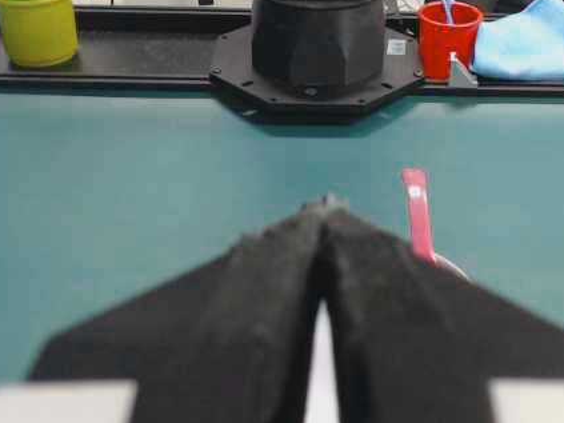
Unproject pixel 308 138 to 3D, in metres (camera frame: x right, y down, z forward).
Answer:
(0.023, -0.063, 0.730)

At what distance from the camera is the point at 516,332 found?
7.3 centimetres

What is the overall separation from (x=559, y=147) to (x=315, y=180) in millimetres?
225

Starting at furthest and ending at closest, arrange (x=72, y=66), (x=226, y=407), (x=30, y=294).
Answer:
(x=72, y=66)
(x=30, y=294)
(x=226, y=407)

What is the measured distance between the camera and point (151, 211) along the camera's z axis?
645 millimetres

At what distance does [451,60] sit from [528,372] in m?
0.774

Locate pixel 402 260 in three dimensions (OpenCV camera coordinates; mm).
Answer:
(13, 5, 90)

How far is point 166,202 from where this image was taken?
0.655m

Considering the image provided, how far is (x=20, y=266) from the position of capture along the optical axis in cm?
59.2

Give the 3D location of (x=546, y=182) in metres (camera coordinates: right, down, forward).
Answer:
(0.216, -0.024, 0.685)

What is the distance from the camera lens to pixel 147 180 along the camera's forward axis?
677 millimetres

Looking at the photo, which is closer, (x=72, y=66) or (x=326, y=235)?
(x=326, y=235)

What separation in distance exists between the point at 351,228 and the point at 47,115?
0.694 m

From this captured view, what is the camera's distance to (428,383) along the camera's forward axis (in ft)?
0.213

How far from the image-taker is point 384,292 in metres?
0.080

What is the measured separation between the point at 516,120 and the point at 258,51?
245 mm

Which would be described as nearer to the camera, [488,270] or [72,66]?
[488,270]

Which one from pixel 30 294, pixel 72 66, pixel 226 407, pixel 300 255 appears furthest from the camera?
pixel 72 66

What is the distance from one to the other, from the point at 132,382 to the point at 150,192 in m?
0.604

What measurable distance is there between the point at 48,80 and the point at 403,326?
76.8 cm

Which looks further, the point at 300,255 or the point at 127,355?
the point at 300,255

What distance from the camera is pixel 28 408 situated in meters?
0.065

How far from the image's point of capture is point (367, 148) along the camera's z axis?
720 mm
